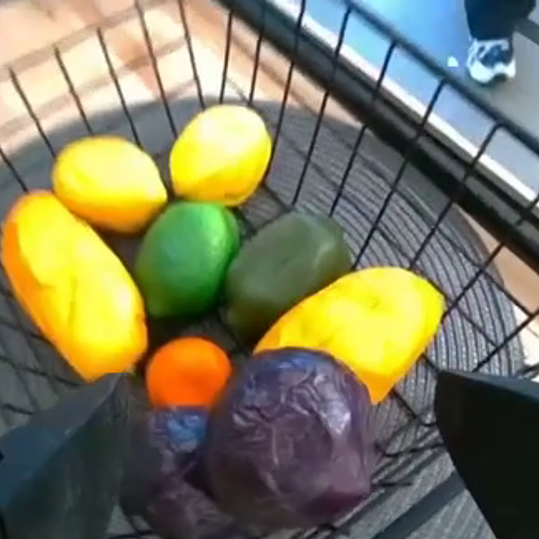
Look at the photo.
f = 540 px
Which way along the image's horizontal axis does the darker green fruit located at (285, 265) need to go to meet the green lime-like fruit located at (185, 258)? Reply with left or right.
Left.
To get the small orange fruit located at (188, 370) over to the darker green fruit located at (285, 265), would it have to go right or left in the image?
Right.
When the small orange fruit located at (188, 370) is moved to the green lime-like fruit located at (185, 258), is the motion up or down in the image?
Up.
